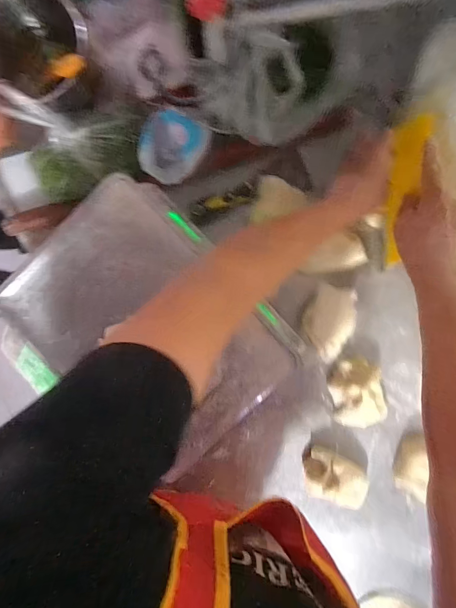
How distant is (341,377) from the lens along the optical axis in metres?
0.489

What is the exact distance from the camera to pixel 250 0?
1.302 feet

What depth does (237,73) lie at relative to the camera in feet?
1.340

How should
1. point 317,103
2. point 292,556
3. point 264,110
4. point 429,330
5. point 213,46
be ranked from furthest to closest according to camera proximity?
point 317,103 → point 264,110 → point 213,46 → point 429,330 → point 292,556

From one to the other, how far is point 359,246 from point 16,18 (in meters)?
0.559

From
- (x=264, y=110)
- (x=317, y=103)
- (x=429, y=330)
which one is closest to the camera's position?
(x=429, y=330)

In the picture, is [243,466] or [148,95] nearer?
[148,95]

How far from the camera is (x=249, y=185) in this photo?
1.625ft

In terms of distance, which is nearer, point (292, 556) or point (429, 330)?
point (292, 556)

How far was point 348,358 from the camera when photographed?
0.490 m

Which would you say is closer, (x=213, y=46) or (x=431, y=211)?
(x=431, y=211)

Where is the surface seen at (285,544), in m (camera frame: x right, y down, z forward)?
(0.044, 0.187, 0.251)

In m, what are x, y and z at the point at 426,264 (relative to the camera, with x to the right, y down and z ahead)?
(0.214, -0.043, 0.344)

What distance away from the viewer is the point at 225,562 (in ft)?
0.628

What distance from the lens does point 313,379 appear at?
1.655 ft

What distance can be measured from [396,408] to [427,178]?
33.8 centimetres

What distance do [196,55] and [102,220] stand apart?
0.216m

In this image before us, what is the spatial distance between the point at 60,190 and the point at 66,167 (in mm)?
34

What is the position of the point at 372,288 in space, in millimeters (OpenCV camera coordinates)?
(223, -24, 492)

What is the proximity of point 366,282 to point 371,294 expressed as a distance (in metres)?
0.021

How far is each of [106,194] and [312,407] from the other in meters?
0.427

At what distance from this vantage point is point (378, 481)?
50.8 cm

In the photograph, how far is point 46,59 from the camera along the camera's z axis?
18.36 inches
